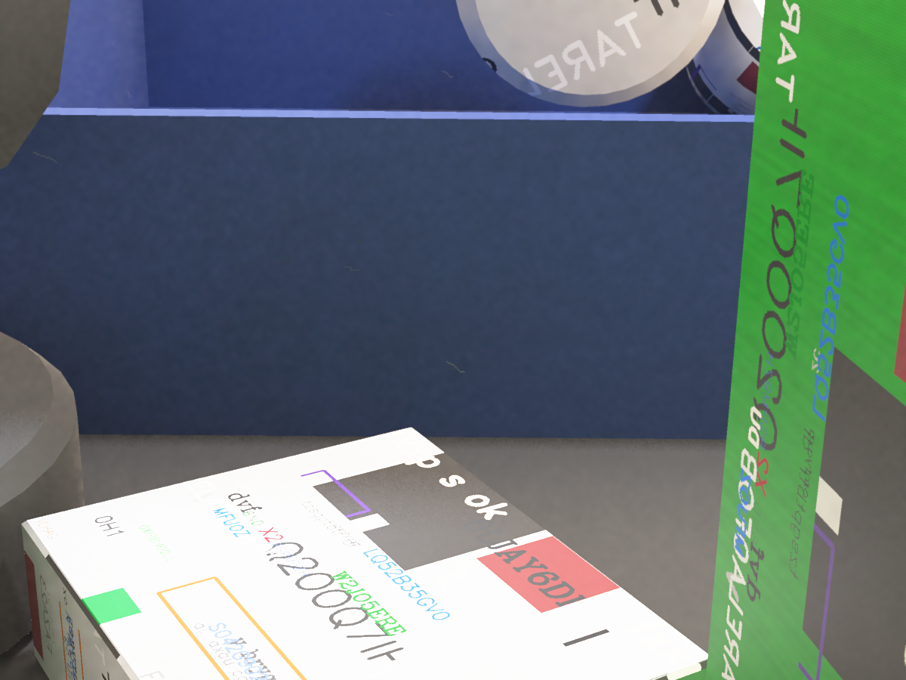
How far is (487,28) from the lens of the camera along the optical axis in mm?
486

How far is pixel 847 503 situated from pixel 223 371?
210 mm

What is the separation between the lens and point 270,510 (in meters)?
0.27

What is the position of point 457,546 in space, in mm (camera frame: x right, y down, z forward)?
(1, 34, 263)

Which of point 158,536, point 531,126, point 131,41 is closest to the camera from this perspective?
point 158,536

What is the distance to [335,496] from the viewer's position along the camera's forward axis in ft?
0.91

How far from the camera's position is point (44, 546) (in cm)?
26.2

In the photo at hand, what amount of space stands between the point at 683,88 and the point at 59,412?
393mm

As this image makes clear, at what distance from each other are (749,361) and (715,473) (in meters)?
0.16

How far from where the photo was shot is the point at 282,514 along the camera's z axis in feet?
0.89

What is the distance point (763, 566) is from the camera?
0.642 ft

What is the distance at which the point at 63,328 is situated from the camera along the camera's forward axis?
13.99 inches

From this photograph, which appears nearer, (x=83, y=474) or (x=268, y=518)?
(x=268, y=518)

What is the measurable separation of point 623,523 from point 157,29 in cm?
36.8

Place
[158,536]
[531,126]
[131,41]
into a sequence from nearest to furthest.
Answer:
[158,536] < [531,126] < [131,41]

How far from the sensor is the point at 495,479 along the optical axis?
34.7cm

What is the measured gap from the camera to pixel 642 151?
13.42 inches

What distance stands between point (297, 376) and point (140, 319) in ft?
0.12

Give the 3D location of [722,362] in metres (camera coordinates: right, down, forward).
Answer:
(0.061, 0.005, 0.360)

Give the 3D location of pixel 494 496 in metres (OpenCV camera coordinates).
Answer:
(0.007, 0.027, 0.280)

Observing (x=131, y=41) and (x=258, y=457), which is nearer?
(x=258, y=457)

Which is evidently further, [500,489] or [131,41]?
[131,41]

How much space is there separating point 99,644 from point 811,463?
116 millimetres
